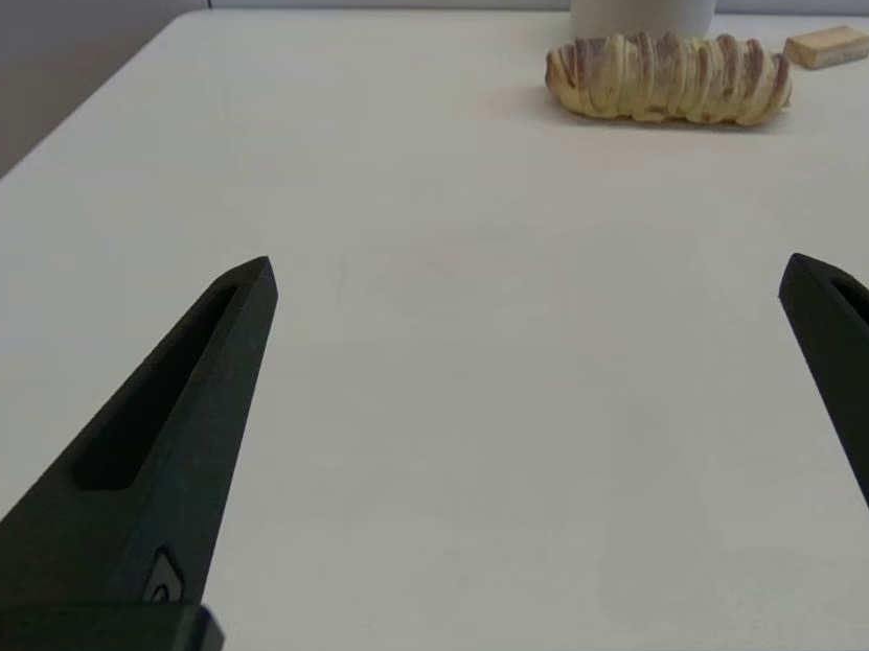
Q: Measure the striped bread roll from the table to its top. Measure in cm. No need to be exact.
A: 4 cm
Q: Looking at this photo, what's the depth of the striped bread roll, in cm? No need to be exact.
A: 41 cm
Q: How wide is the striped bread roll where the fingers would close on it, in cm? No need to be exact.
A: 5 cm
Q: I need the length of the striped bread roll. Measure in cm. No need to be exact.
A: 15 cm
